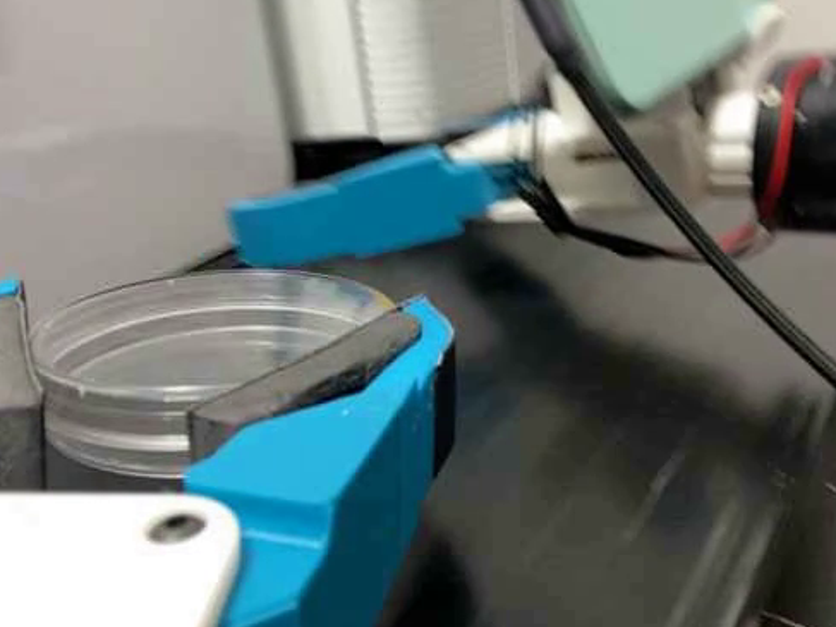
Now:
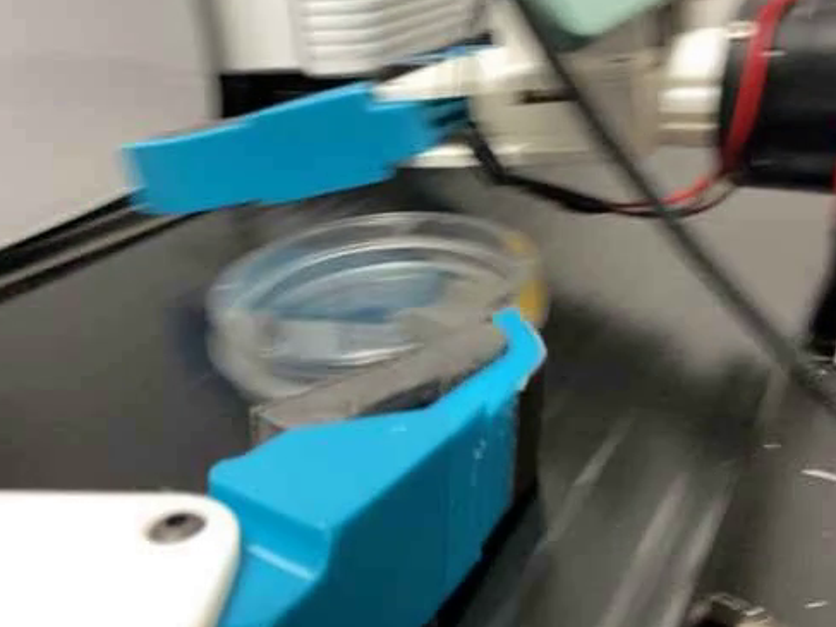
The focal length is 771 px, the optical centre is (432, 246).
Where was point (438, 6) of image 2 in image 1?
[491, 74]
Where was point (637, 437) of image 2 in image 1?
[694, 460]
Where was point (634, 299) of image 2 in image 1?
[686, 340]
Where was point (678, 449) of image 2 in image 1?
[732, 470]
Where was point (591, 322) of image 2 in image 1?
[647, 360]
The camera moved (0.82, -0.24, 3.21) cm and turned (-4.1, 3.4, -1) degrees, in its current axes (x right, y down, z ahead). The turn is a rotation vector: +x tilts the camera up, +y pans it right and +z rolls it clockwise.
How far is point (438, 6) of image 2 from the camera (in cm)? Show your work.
In image 1: (491, 74)
Lens distortion: small
With the camera's turn undone = (491, 74) rotated by (4.1, -3.4, 1) degrees = (449, 16)
Shift in x = 449 - 438 = 11 px
Pixels from centre = 449 - 432 = 17 px
Depth = (focal length · move right - pixels from centre · move ahead) / shift = (771 · 0.82 - 17 · 3.21) / 11 = (632.22 - 54.57) / 11 = 577.65 / 11 = 52.5 cm
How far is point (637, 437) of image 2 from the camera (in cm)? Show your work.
In image 1: (694, 460)
Lens distortion: small
With the camera's turn undone = (694, 460) rotated by (4.1, -3.4, 1) degrees = (637, 402)
Shift in y = 402 - 437 = -35 px
Pixels from centre = 402 - 246 = 156 px
Depth = (focal length · move down - pixels from centre · move ahead) / shift = (771 · (-0.24) - 156 · 3.21) / (-35) = (-185.04 - 500.76) / (-35) = -685.8 / (-35) = 19.6 cm
